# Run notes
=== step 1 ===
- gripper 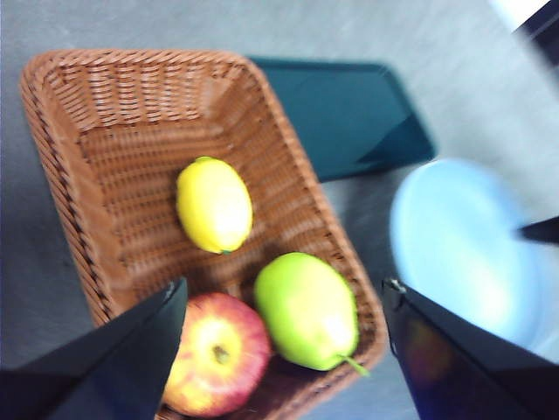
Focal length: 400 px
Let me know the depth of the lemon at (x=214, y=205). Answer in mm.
About 293 mm
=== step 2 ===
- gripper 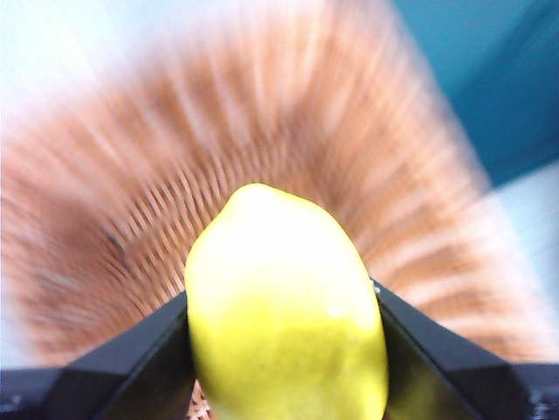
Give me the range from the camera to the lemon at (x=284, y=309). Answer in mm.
About 88 mm
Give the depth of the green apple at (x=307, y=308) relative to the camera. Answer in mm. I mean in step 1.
About 273 mm
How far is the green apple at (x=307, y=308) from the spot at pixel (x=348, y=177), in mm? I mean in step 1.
About 217 mm
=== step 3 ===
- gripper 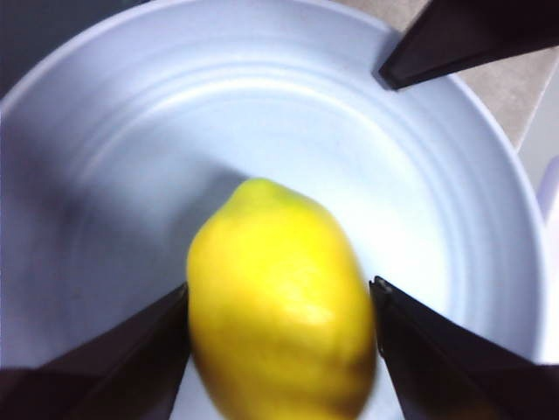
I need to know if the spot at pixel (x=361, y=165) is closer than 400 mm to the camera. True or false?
True
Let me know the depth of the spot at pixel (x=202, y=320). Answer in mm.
About 106 mm
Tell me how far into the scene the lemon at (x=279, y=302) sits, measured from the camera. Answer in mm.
About 98 mm
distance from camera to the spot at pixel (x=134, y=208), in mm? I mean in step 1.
About 317 mm
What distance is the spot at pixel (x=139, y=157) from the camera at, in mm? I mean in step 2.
About 218 mm
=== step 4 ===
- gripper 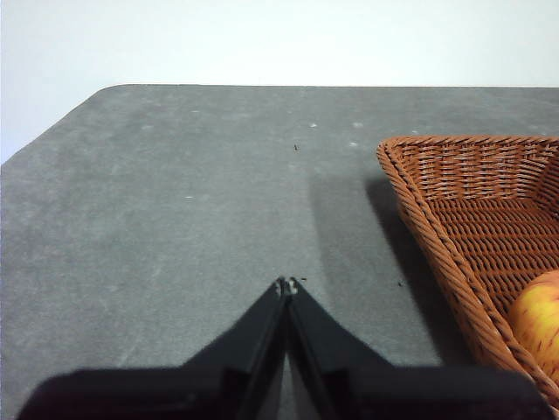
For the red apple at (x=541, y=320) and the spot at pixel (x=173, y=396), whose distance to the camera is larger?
The red apple at (x=541, y=320)
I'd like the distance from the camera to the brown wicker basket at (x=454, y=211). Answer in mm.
About 370 mm
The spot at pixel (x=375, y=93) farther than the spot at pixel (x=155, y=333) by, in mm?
About 449 mm
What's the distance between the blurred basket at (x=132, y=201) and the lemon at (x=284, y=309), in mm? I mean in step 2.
About 172 mm
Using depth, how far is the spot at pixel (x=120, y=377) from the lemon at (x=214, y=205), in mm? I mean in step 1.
About 218 mm
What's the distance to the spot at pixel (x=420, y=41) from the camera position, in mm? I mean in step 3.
About 150 mm
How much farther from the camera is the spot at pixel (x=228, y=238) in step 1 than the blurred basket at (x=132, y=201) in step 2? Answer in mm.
62 mm
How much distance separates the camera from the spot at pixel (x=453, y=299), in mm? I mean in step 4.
About 245 mm
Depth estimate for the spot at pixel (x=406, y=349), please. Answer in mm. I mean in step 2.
About 95 mm
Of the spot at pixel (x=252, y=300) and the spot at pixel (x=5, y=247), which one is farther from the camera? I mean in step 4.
The spot at pixel (x=5, y=247)
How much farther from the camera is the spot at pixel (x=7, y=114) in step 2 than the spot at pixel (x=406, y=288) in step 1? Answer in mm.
131 mm
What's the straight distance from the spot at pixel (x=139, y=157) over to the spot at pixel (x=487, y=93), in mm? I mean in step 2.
About 216 mm
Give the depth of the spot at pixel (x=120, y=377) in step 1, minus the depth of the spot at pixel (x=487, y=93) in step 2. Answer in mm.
-175 mm
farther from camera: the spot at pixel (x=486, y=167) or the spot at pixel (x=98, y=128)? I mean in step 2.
The spot at pixel (x=486, y=167)
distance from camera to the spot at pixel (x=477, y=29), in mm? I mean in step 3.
About 132 mm
